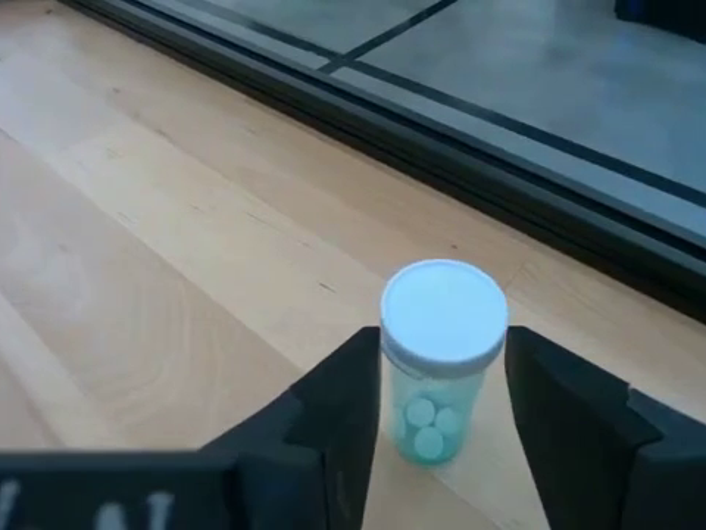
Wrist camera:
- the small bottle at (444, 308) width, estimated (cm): 2
